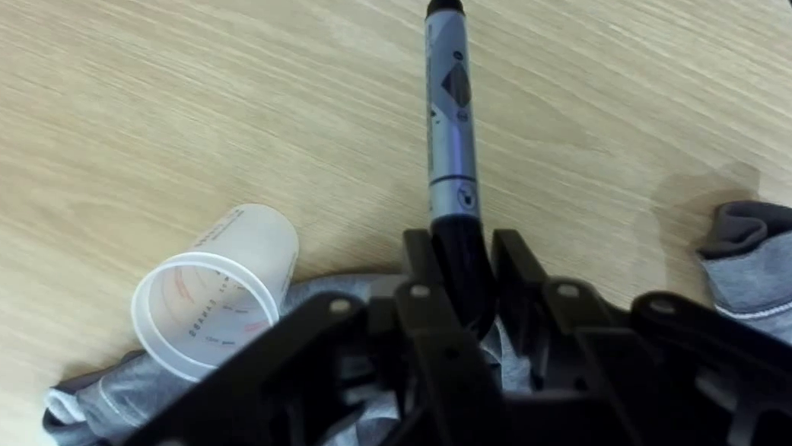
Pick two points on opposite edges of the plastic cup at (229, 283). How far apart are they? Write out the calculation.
Actual size ~ 13.0 cm
Opposite edges: (145, 348), (296, 233)
Size in the image = sqrt((296 - 145)**2 + (348 - 233)**2) = 190 px
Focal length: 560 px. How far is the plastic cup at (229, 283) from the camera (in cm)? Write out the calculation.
Distance from the camera = focal length * actual size / size in the image = 560 * 13.0 / 190 = 38.3 cm
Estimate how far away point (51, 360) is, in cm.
53.3
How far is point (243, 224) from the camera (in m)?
0.386
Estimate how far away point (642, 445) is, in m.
0.075
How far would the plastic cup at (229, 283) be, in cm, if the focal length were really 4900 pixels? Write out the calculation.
Distance from the camera = focal length * actual size / size in the image = 4900 * 13.0 / 190 = 335.3 cm
